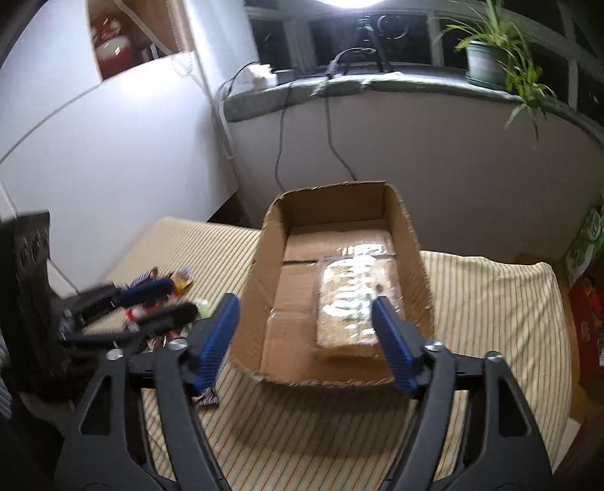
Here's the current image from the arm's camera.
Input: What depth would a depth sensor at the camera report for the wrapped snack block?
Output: 21.2 cm
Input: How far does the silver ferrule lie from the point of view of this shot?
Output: no silver ferrule visible
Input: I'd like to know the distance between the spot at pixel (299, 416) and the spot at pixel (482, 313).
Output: 21.9 cm
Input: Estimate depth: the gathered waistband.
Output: gathered waistband not found
